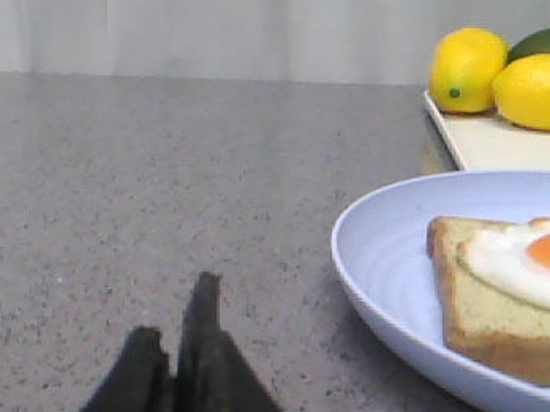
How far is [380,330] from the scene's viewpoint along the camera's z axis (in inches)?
11.07

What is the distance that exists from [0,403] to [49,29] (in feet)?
1.907

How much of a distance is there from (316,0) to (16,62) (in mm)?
314

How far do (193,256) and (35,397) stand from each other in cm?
13.3

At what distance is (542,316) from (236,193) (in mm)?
226

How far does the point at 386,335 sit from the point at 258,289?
0.092 metres

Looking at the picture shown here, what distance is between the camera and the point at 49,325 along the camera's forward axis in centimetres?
31.8

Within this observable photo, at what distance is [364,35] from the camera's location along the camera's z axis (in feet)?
2.524

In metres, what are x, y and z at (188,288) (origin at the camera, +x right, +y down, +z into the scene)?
(-0.040, 0.038, 0.357)

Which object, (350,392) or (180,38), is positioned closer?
(350,392)

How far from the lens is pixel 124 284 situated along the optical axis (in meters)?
0.355

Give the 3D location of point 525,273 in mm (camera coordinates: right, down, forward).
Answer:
(95, 26, 312)

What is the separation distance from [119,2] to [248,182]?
349 mm

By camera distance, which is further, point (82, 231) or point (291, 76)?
point (291, 76)

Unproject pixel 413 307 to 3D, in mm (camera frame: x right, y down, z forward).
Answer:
(58, 43, 339)

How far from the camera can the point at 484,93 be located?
2.069 ft

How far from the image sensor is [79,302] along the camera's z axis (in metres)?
0.339

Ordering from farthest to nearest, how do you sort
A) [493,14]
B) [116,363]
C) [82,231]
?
[493,14]
[82,231]
[116,363]

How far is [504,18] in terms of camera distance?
0.762 m

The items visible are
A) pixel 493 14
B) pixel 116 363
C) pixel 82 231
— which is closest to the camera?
pixel 116 363

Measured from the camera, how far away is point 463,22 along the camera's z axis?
76.4 centimetres

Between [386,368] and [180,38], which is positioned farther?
[180,38]

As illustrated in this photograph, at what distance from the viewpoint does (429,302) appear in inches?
13.52
